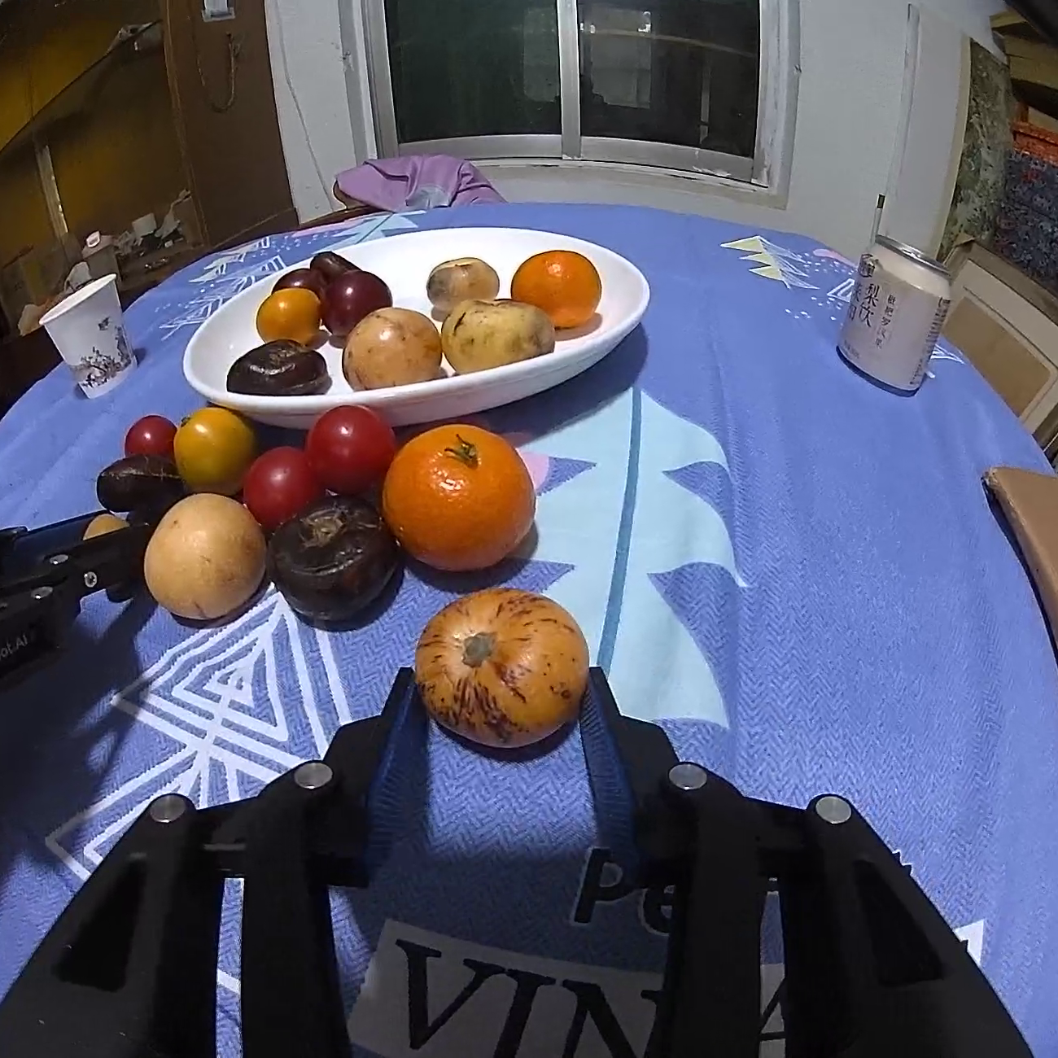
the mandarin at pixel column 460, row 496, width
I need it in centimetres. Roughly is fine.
I'd estimate 4 cm.
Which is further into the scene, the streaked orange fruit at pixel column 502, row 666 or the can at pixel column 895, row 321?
That would be the can.
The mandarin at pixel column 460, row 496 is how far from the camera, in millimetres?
Around 133 mm.
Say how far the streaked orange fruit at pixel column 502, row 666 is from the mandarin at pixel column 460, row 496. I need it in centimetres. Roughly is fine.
About 5 cm, straight-line.
